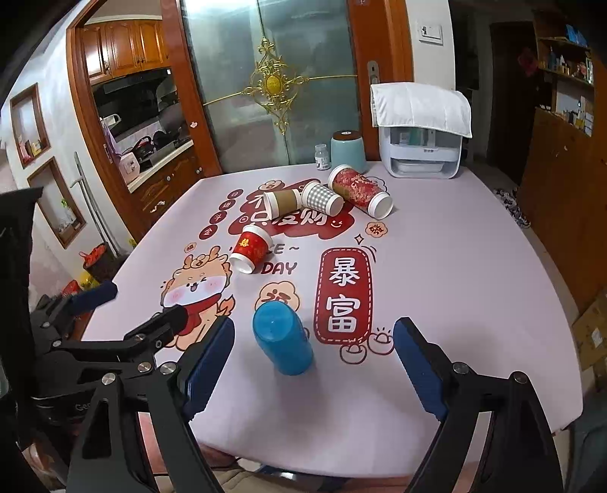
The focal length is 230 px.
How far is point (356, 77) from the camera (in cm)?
62.6
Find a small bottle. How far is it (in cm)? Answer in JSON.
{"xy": [321, 154], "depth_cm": 74.4}
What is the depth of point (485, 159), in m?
2.483
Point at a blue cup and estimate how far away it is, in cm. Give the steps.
Location: (279, 332)
Edge pixels: (260, 347), (303, 329)
Span in pixels = √((303 - 260)² + (347 - 329)²) = 47 px
Actual span ≈ 5.5 cm
Depth = focal length × actual span / span in pixels = 230 × 5.5 / 47 = 26.9 cm
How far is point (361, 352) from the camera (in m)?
0.321
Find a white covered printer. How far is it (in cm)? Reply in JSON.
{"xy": [422, 122], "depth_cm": 50.9}
